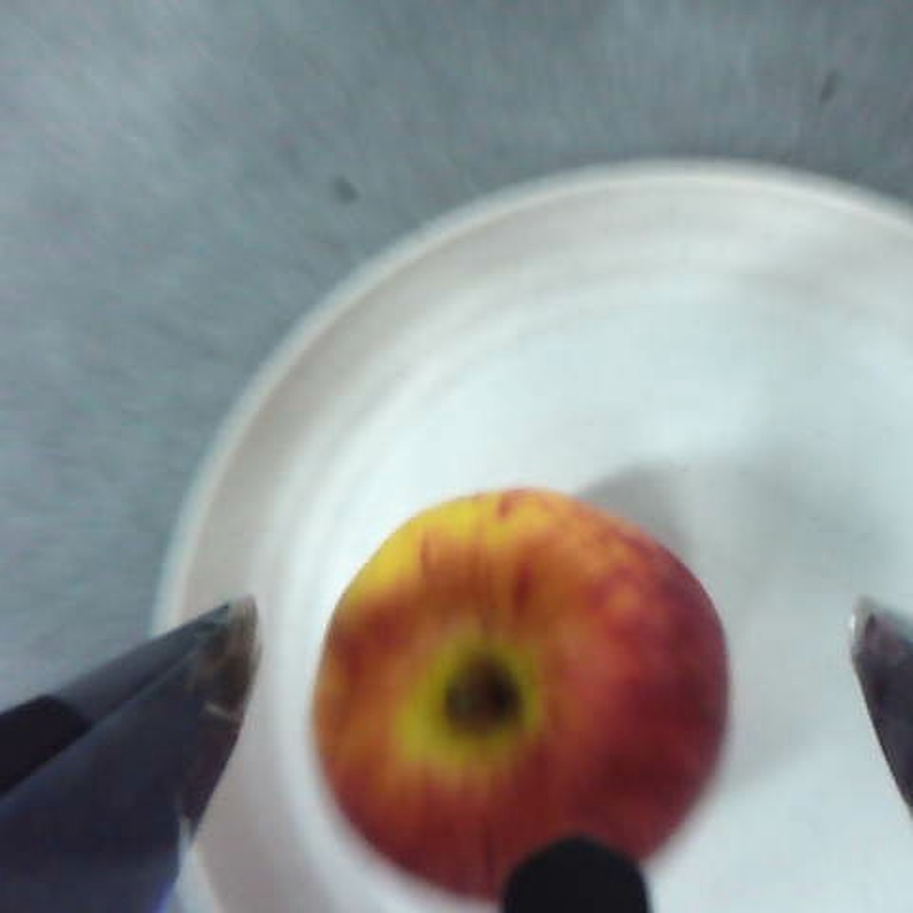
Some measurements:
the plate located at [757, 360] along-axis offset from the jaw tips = 7 centimeters
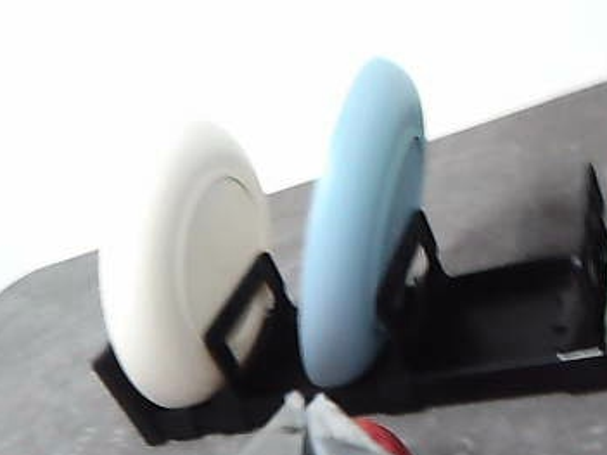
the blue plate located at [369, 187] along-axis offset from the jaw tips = 26 centimeters
